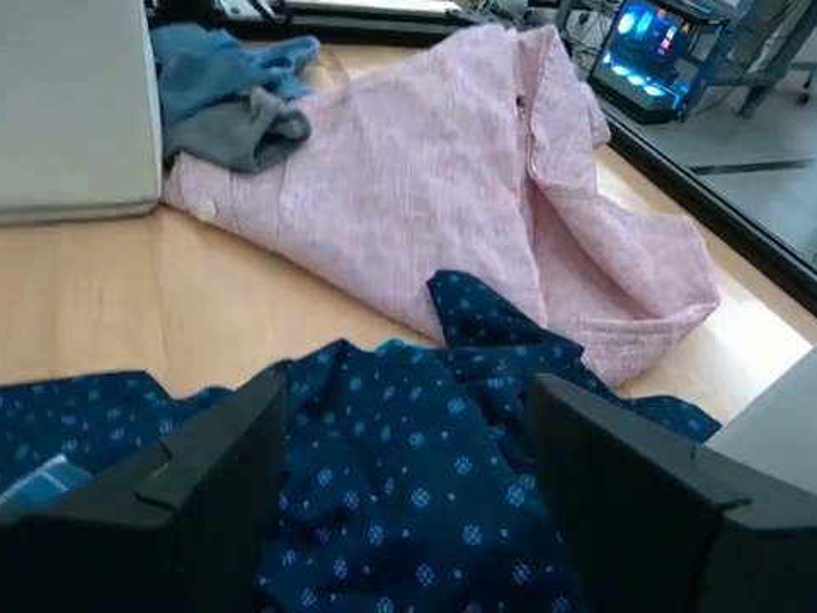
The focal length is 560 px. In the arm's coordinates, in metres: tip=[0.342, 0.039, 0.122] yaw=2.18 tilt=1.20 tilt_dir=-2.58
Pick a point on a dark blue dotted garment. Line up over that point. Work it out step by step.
Dark blue dotted garment: at (416, 530)
Where the gripper would land: (361, 549)
Gap right in the picture ≈ 0.014 m
Gap up in the picture ≈ 0.001 m
Picture right, in the arm's axes = (cos(yaw), sin(yaw)) = (cos(2.18), sin(2.18)) = (-0.572, 0.820)
Picture up, in the arm's axes = (-sin(yaw), cos(yaw)) = (-0.820, -0.572)
Move = gap right × picture right + gap up × picture up = 0.014 × (-0.572, 0.820) + 0.001 × (-0.820, -0.572) = (-0.009, 0.011) m
Target = tip + move = (0.342, 0.039) + (-0.009, 0.011) = (0.333, 0.050) m
Distance to move = √((-0.009)² + 0.011²) = 0.014 m
Already lined up (within 0.02 m)? 0.014 < 0.02, so yes
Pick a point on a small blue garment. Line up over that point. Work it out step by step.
Small blue garment: at (211, 70)
Where the gripper would land: (361, 549)
Gap right in the picture ≈ -0.105 m
Gap up in the picture ≈ 0.335 m
Picture right, in the arm's axes = (cos(yaw), sin(yaw)) = (cos(2.18), sin(2.18)) = (-0.572, 0.820)
Picture up, in the arm's axes = (-sin(yaw), cos(yaw)) = (-0.820, -0.572)
Move = gap right × picture right + gap up × picture up = -0.105 × (-0.572, 0.820) + 0.335 × (-0.820, -0.572) = (-0.215, -0.278) m
Target = tip + move = (0.342, 0.039) + (-0.215, -0.278) = (0.127, -0.239) m
Distance to move = √((-0.215)² + (-0.278)²) = 0.351 m
Already lined up (within 0.02 m)? 0.351 ≥ 0.02, so no
